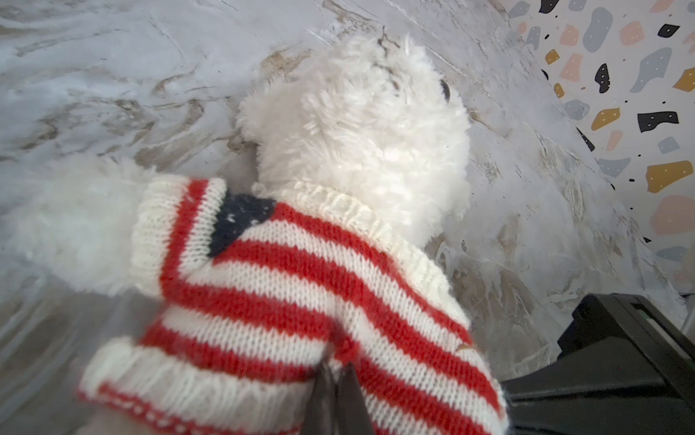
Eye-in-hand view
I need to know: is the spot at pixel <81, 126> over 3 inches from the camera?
Yes

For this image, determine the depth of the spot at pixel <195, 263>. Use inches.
3.9 inches

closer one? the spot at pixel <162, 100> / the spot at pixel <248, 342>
The spot at pixel <248, 342>

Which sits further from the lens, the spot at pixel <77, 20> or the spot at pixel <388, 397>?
The spot at pixel <77, 20>

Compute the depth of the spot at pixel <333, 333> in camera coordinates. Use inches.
3.6 inches

